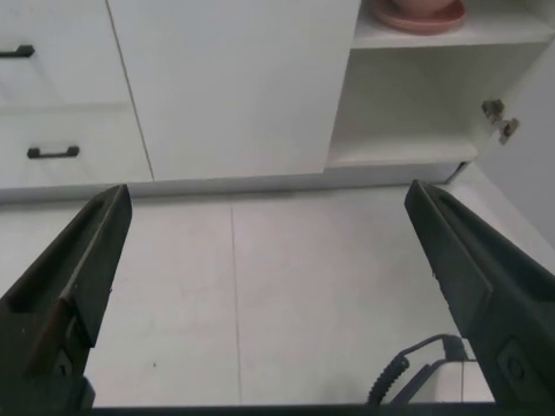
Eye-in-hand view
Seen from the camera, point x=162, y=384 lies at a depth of 665 mm.
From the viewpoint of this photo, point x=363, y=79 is 1124 mm away.
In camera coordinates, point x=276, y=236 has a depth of 901 mm.
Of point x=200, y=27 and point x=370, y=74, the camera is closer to point x=200, y=27.
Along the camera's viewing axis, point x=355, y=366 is 719 mm out.
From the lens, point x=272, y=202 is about 967 mm away.
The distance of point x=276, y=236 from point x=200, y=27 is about 485 mm.
